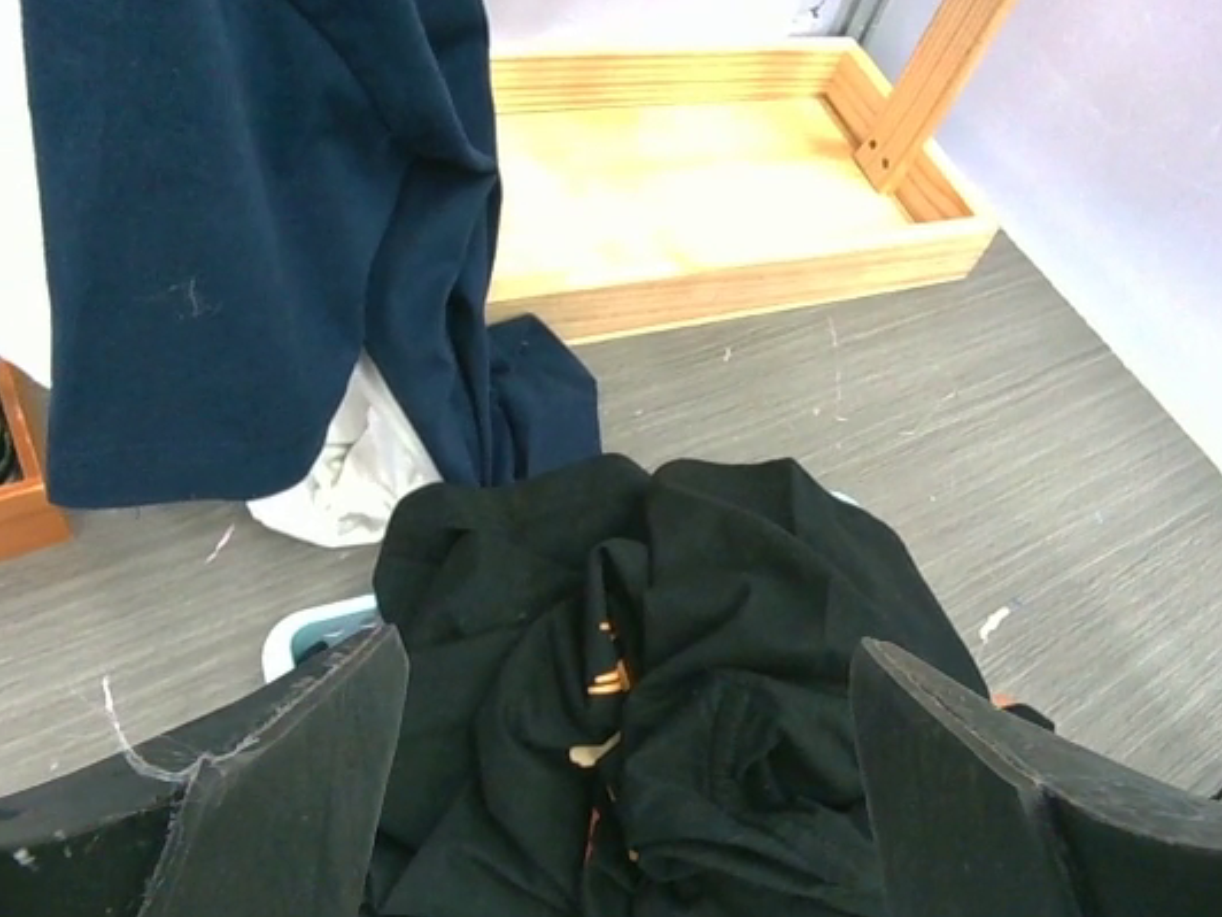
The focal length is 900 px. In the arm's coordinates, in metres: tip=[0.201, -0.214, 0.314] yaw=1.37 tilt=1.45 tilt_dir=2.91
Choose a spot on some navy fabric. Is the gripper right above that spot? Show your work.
Navy fabric: at (191, 322)
Going straight down, the gripper lands at: (488, 904)
Error right in the picture ≈ -0.108 m
Error up in the picture ≈ 0.121 m
Picture right, in the arm's axes = (cos(yaw), sin(yaw)) = (cos(1.37), sin(1.37)) = (0.199, 0.980)
Picture up, in the arm's axes = (-sin(yaw), cos(yaw)) = (-0.980, 0.199)
Move = error right * picture right + error up * picture up = -0.108 * (0.199, 0.980) + 0.121 * (-0.980, 0.199) = (-0.140, -0.082) m
New position = tip + move = (0.201, -0.214) + (-0.140, -0.082) = (0.061, -0.296) m
Length of the move = sqrt((-0.140)^2 + (-0.082)^2) = 0.162 m
Lined up (within 0.02 m)? 0.162 >= 0.02, so no
